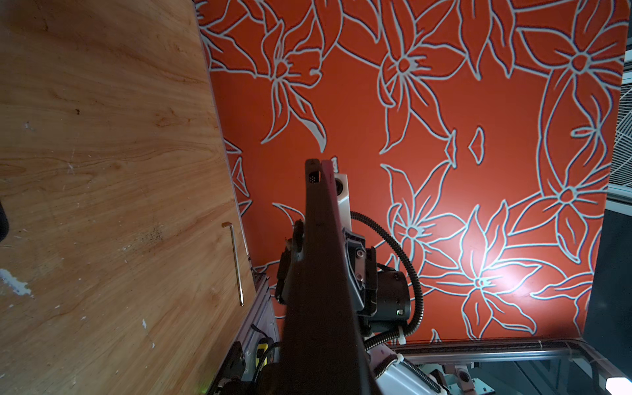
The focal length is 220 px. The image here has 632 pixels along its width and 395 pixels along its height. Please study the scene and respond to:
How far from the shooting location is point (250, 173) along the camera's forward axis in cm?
62.8

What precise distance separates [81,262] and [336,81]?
54.0cm

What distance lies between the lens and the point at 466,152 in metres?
0.564

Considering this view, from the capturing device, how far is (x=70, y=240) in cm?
22.0

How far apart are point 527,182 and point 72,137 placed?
85.8cm

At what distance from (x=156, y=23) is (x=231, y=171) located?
34.0cm

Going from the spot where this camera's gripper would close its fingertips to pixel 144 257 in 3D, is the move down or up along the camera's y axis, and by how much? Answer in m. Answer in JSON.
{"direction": "down", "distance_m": 0.034}

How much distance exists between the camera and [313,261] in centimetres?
7.6

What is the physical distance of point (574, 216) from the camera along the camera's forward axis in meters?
0.576

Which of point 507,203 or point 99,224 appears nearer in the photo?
point 99,224

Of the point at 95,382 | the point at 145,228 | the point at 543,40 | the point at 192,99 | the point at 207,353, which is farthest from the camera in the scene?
the point at 543,40

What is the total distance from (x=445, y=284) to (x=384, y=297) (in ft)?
1.646

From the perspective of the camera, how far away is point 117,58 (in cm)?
28.9

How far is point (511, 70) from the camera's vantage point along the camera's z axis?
51.7cm

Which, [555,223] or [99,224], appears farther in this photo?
[555,223]

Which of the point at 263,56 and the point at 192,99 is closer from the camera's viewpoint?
the point at 192,99

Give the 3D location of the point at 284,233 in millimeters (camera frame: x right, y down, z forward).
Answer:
(-108, 122, 663)

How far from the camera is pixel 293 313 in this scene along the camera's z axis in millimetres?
60

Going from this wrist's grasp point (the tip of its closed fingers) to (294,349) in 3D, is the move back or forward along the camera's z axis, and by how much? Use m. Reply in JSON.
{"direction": "back", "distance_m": 0.041}

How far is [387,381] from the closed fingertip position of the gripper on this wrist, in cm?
4.0

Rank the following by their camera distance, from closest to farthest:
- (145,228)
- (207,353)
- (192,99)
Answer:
(145,228)
(207,353)
(192,99)

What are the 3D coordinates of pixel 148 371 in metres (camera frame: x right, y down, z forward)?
(-0.222, 0.217, 0.284)

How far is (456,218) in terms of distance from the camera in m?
0.605

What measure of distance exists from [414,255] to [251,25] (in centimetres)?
71.6

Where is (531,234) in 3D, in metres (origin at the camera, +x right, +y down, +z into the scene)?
(0.567, 0.113, 0.597)

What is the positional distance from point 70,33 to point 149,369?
382 mm

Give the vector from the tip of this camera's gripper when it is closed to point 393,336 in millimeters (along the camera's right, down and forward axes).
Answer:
(87, 114, 173)
